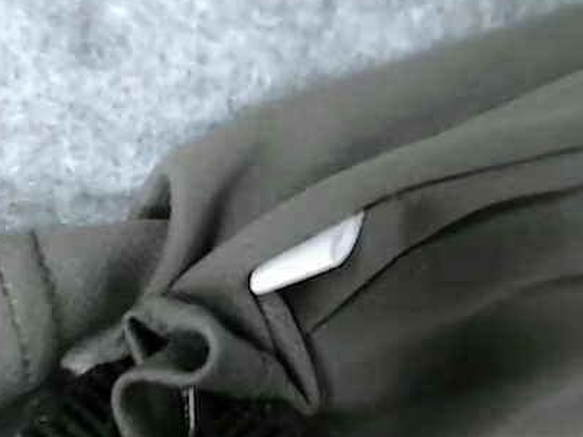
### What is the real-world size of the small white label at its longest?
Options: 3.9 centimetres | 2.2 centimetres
2.2 centimetres

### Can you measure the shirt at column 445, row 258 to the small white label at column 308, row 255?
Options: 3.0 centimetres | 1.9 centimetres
3.0 centimetres

